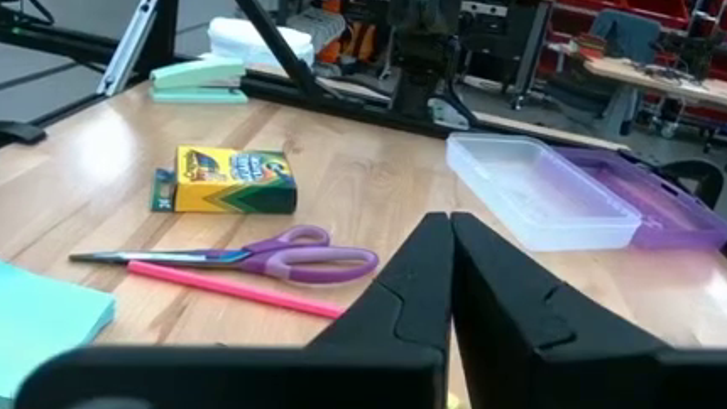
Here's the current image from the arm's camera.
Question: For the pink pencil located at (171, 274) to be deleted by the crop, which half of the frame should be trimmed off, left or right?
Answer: left

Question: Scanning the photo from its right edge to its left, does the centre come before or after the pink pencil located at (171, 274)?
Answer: before

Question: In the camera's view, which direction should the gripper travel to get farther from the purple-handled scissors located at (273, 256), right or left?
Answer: right

